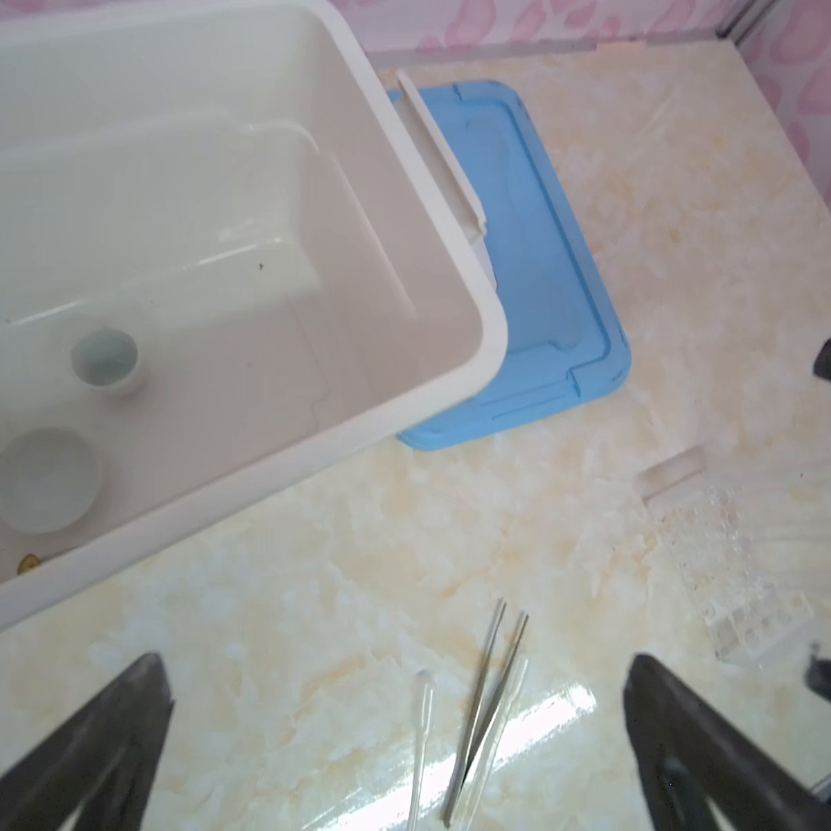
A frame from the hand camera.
How far ahead along the tool axis is the white plastic bin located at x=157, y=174 from the TCP (millimetres)?
=> I'd say 274 millimetres.
In image terms, is the white plastic bin left of the end effector? True or false?
=> true
